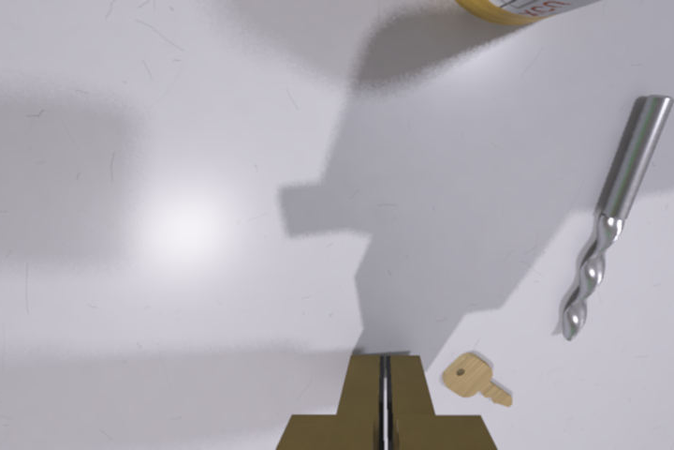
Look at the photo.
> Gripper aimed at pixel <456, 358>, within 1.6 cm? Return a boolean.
False
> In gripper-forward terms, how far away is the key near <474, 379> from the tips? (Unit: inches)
0.5 in.
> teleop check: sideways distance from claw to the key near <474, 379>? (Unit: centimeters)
4.0 cm right.
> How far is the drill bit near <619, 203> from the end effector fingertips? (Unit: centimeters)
11.5 cm.
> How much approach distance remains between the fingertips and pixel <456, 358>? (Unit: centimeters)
1.1 cm.
